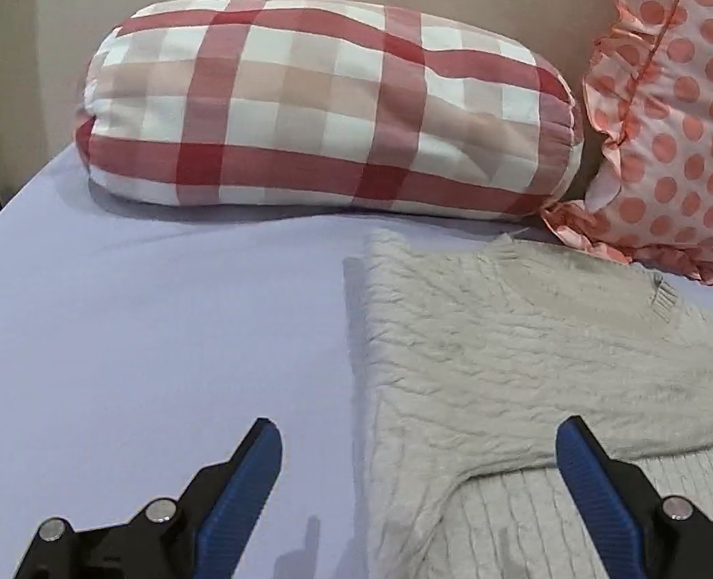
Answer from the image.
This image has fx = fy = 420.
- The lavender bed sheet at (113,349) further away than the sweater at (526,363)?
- No
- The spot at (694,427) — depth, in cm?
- Roughly 23.0 centimeters from the viewpoint.
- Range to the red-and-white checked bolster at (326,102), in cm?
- 27.1 centimeters.
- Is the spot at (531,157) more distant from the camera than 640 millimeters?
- No
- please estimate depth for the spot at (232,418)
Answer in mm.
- Roughly 202 millimeters.
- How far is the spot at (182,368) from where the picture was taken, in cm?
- Looks like 21.6 centimeters.
